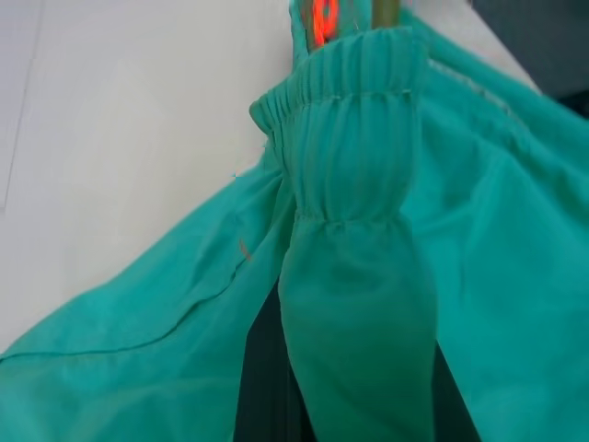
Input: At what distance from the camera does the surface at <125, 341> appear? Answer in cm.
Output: approximately 15.8 cm
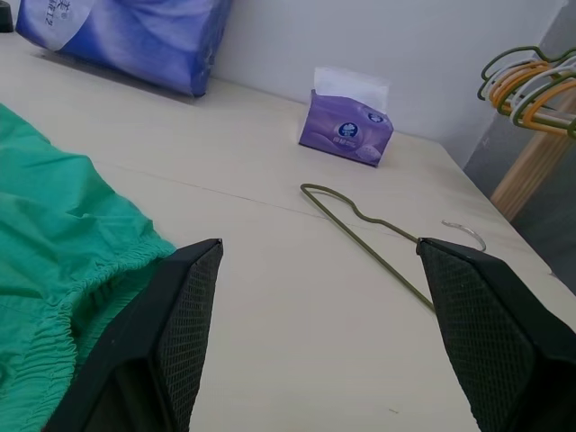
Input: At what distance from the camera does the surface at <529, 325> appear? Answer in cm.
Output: approximately 6.2 cm
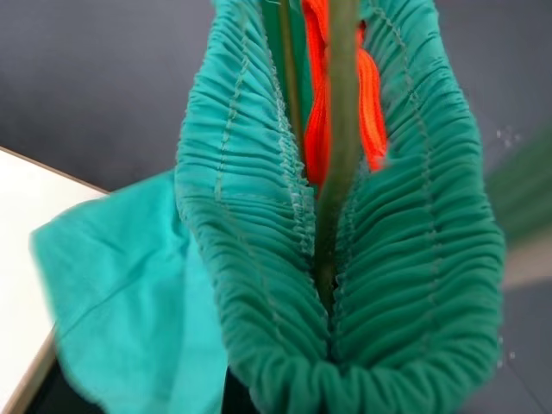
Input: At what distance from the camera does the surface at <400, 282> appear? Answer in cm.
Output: approximately 7.6 cm
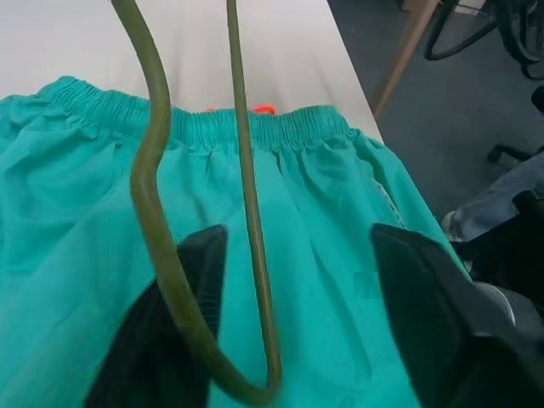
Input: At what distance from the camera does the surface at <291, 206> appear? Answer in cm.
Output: approximately 18.8 cm
